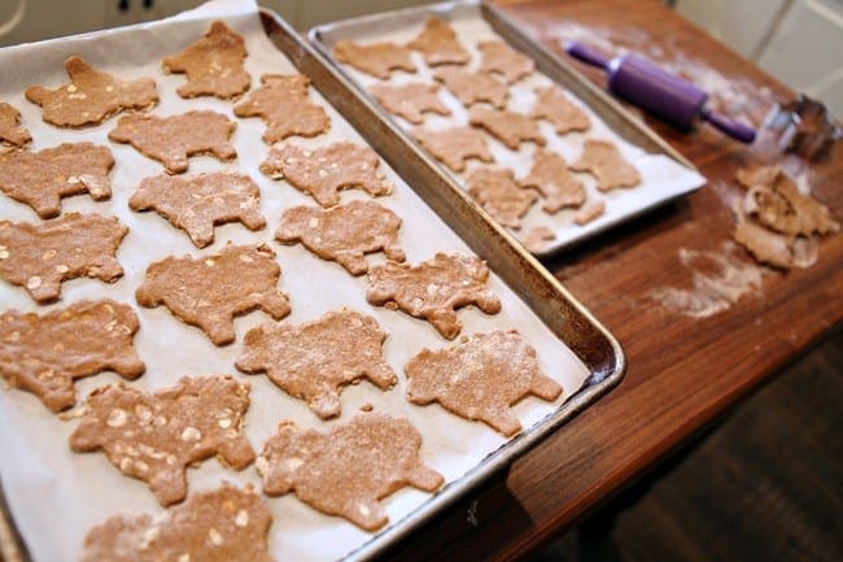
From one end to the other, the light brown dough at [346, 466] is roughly 8.0 cm.
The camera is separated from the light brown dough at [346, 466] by 44.9 cm.
